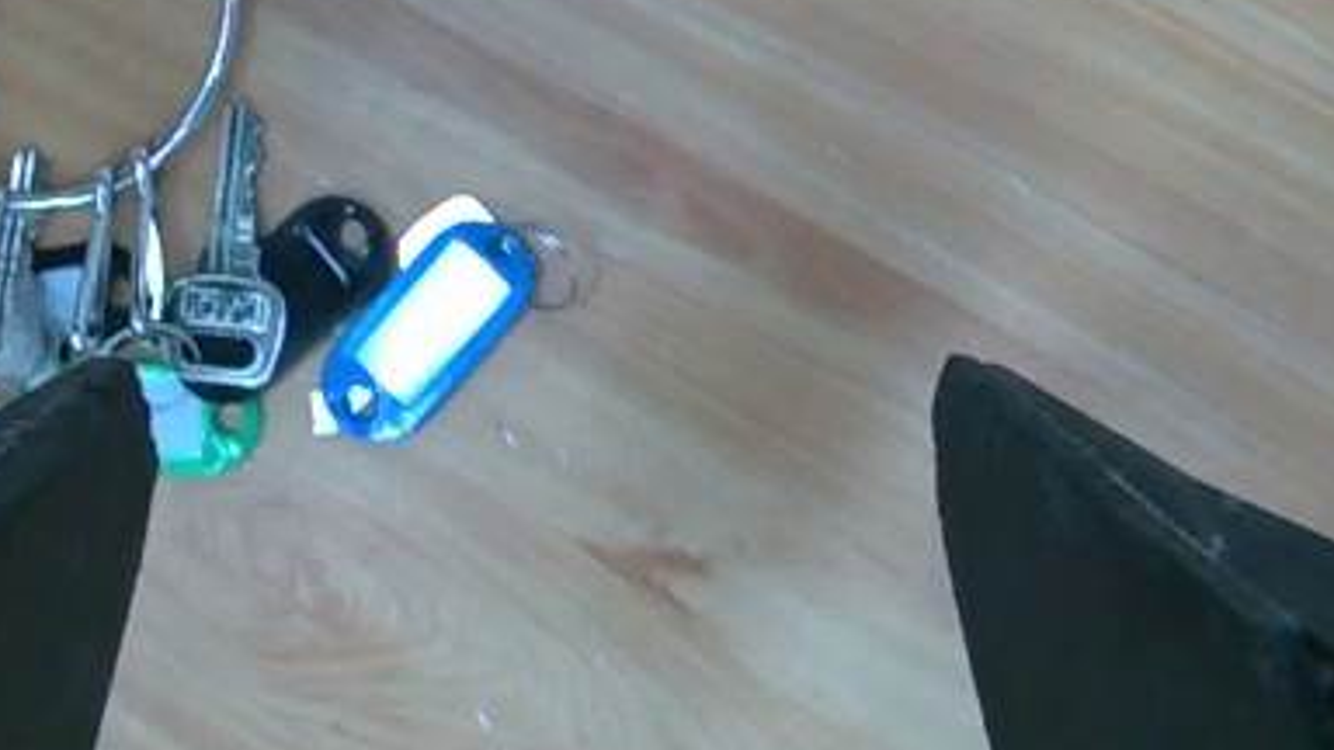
Horizontally in the image, is the toothed silvery key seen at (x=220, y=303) on the left or the right of the blue tag? Answer in JSON.
Answer:
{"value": "left"}
Is the blue tag small enough across to fit between gripper fingers set to 1cm? Answer in JSON.
Answer:
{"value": false}
